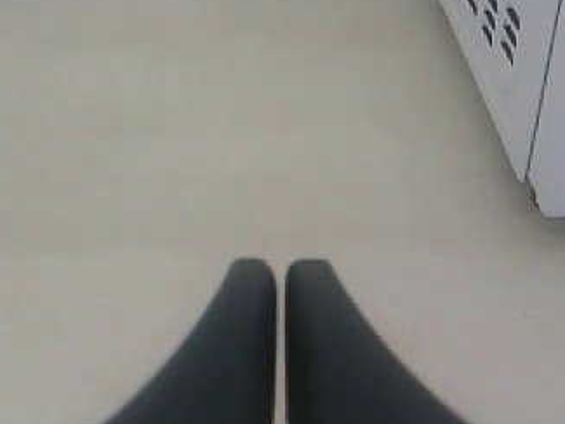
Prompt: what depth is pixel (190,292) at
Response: approximately 15.8 inches

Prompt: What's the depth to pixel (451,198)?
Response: approximately 18.0 inches

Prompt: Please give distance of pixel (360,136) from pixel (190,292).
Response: approximately 6.3 inches

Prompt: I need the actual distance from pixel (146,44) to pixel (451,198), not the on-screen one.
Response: approximately 10.4 inches

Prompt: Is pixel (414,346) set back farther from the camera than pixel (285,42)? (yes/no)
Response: no

